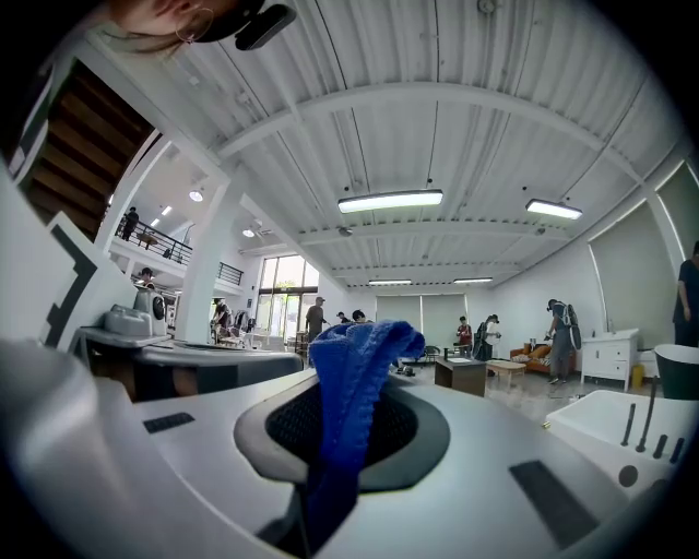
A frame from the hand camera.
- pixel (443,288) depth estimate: 192.3 inches
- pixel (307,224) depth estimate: 108.3 inches
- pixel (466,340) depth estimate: 166.6 inches
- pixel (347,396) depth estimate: 2.7 inches
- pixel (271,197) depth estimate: 83.1 inches
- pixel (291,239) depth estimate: 109.3 inches
